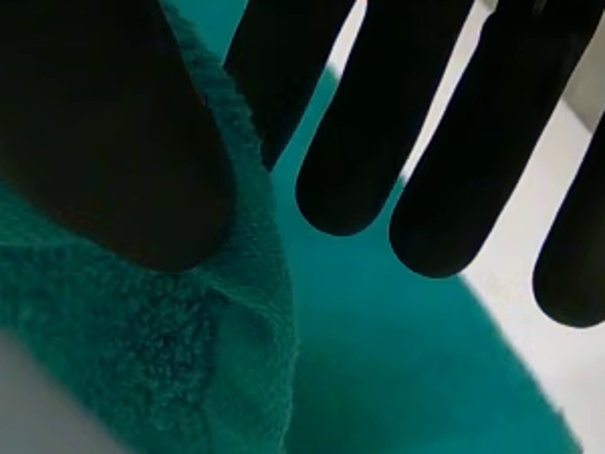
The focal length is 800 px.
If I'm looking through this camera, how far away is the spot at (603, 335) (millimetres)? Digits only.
377
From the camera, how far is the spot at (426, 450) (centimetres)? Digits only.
23.7
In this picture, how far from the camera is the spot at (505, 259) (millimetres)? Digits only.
364
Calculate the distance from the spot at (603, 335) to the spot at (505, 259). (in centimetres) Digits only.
6.6
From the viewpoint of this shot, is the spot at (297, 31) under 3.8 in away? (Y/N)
N
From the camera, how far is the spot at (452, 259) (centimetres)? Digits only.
13.3
